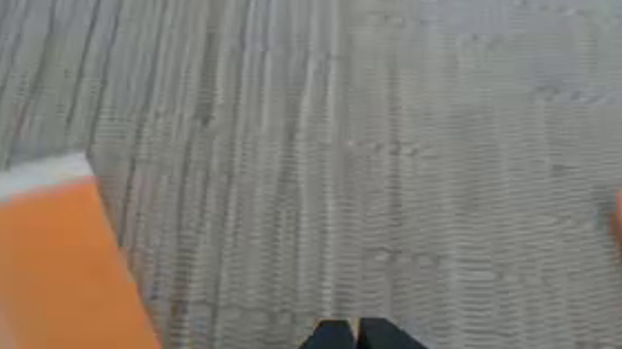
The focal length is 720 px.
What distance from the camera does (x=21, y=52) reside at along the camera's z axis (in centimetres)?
12.9

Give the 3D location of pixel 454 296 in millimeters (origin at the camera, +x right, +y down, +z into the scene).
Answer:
(24, 21, 124)

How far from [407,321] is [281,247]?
0.079 ft

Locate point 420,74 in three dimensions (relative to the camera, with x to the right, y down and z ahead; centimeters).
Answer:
(2.2, -2.0, 15.1)

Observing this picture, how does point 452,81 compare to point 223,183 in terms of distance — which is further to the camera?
point 452,81

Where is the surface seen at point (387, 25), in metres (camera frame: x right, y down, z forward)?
(0.016, -0.031, 0.157)

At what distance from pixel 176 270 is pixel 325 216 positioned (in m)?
0.03

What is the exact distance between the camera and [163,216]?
0.382 feet

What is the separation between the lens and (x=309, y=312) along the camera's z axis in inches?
4.48

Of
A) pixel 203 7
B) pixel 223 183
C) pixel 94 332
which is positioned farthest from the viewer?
pixel 203 7

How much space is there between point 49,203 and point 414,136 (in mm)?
69

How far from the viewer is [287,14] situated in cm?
15.1

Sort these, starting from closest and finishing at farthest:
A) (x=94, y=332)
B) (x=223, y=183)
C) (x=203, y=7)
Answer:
(x=94, y=332), (x=223, y=183), (x=203, y=7)

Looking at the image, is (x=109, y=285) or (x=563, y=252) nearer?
(x=109, y=285)

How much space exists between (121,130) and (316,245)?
0.04 metres

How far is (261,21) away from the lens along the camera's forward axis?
14.8 cm

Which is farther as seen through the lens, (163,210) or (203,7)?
(203,7)

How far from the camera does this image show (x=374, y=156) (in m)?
0.14

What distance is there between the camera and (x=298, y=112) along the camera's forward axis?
0.450 feet

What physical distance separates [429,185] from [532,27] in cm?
5.5

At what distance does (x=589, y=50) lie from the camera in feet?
0.55

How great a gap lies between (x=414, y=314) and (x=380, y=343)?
2.7cm

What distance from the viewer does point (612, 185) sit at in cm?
14.7
